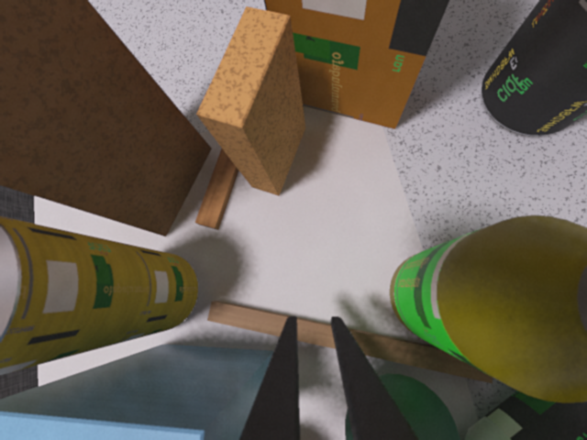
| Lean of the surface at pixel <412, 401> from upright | 40° |
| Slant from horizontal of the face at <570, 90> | 90° |
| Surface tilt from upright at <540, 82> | 0° |
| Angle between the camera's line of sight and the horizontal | 76° |
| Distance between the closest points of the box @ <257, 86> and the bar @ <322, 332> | 3 inches |
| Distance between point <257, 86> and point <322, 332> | 6 inches |
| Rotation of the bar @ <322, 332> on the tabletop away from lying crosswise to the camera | 11° |
